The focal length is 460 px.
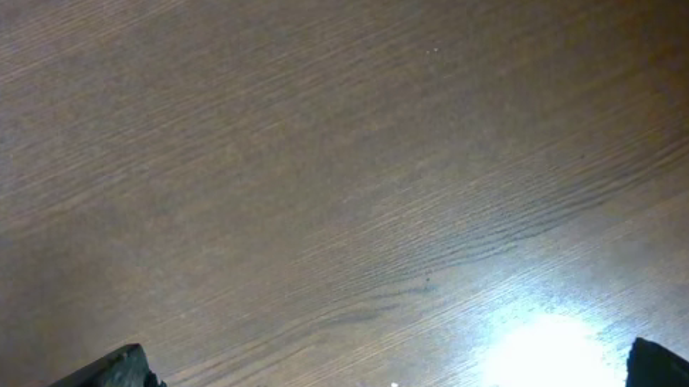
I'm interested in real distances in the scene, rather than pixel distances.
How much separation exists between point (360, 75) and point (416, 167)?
8.3cm

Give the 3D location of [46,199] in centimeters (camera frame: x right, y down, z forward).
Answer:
(-21.7, 0.4, 34.7)

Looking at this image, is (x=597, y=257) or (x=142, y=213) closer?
(x=142, y=213)

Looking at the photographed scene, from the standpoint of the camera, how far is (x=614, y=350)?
0.381 m

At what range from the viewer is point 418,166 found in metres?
0.360

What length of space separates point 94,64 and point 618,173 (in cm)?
41.8

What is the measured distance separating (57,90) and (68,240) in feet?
0.359

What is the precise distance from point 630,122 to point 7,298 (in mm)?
504

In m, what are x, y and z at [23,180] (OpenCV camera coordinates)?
(-0.232, -0.009, 0.346)

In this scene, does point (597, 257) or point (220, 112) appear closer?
point (220, 112)

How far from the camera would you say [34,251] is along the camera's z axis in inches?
13.74

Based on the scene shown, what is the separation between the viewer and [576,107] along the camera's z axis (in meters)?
0.365

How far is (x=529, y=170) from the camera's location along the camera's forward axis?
366 millimetres

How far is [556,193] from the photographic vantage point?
0.368 metres

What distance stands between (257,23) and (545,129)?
0.786 feet

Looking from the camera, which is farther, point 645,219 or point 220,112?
point 645,219

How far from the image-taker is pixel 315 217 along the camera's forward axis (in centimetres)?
35.9

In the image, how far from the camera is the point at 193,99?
349mm

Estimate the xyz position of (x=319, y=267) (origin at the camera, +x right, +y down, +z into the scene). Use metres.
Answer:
(-0.019, 0.058, 0.361)

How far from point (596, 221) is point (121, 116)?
383 mm

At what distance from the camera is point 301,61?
35.1cm
